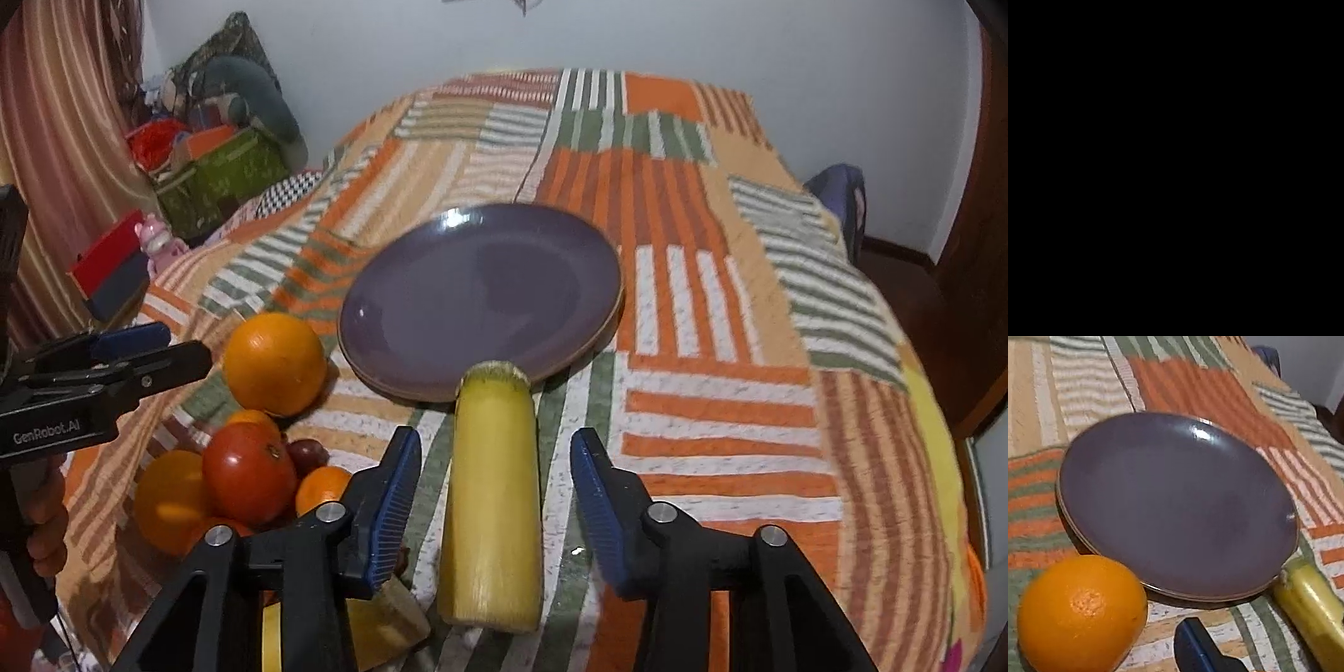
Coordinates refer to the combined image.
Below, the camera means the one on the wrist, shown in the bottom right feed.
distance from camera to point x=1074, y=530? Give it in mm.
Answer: 221
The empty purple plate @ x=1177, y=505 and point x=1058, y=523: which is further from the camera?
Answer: empty purple plate @ x=1177, y=505
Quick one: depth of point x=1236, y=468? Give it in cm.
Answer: 32.1
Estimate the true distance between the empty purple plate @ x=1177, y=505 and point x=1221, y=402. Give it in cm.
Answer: 21.7
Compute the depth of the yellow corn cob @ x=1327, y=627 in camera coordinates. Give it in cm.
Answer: 20.1
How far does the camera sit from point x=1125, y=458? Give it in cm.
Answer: 29.0
